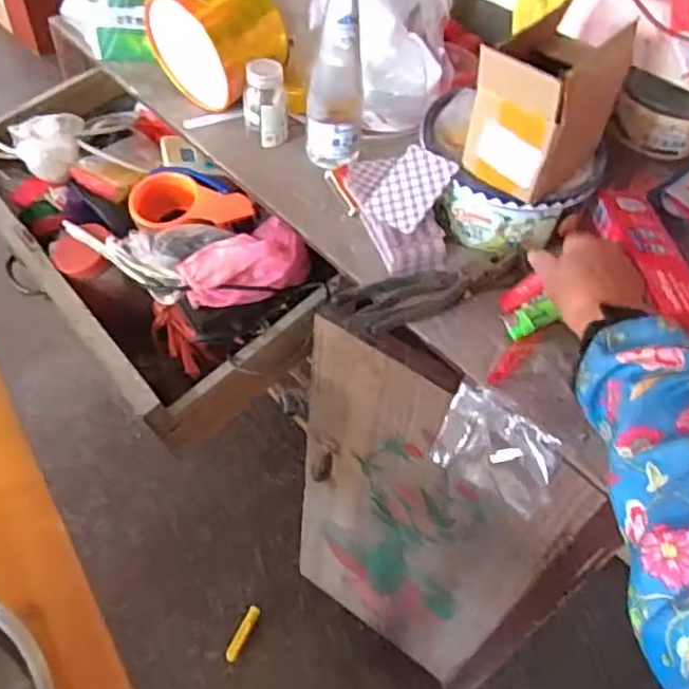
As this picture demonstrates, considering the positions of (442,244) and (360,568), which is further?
(360,568)

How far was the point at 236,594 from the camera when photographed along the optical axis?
1278 millimetres

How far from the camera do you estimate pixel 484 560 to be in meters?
0.768

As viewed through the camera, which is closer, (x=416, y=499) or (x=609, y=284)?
(x=609, y=284)

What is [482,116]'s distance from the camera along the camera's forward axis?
0.558m

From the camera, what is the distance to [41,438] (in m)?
1.414

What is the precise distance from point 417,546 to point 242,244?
451mm

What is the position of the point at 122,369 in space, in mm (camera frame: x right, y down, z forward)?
(-217, 22, 625)

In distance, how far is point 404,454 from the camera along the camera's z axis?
2.274 ft

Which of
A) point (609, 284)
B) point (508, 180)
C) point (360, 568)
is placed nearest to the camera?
point (609, 284)

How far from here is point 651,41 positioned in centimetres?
58.4

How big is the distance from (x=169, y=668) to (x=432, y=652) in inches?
19.65

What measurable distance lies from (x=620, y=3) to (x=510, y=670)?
1.097m

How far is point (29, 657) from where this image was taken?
46.7 cm

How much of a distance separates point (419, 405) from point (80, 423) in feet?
3.555

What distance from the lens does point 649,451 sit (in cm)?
35.3

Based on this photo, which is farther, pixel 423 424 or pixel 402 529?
pixel 402 529

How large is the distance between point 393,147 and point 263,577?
92.9 centimetres

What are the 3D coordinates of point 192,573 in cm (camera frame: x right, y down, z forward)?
(-29.9, 44.7, 128.8)

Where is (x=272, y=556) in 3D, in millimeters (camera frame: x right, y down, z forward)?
(-146, 424, 1316)

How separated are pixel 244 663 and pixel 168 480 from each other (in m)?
0.390

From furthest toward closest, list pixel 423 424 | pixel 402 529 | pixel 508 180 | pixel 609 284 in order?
pixel 402 529
pixel 423 424
pixel 508 180
pixel 609 284

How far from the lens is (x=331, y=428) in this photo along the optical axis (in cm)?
75.5
